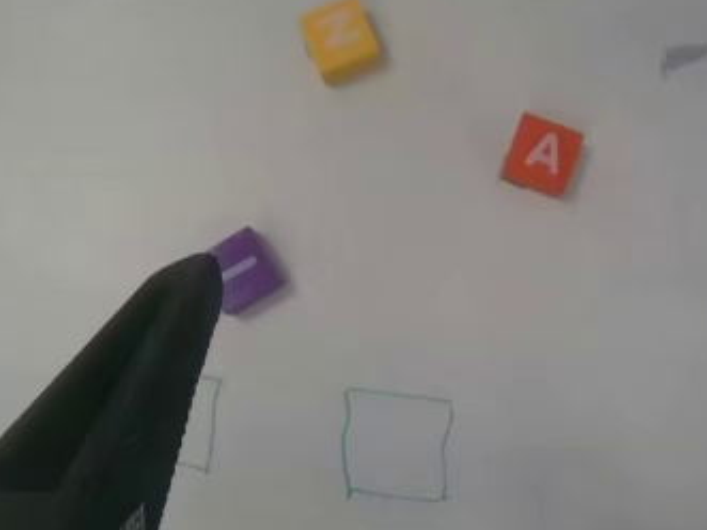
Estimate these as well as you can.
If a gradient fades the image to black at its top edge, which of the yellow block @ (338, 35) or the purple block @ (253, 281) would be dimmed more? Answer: The yellow block
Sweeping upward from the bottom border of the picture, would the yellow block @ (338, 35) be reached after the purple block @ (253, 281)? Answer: Yes
